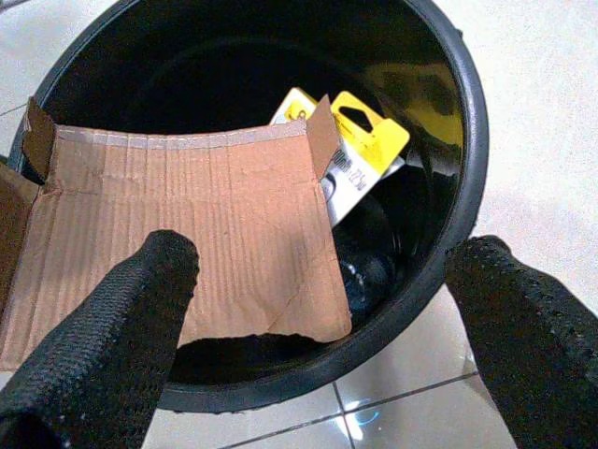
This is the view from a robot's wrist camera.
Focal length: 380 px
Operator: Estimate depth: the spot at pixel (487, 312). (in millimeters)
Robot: Approximately 85 mm
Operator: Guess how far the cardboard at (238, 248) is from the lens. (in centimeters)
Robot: Approximately 24.4 cm
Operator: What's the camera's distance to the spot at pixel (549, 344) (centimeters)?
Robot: Approximately 6.4 cm
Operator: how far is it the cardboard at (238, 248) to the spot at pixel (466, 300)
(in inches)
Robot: Approximately 6.7 in
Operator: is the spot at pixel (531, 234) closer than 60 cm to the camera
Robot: Yes
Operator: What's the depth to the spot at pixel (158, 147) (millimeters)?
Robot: Approximately 270 mm
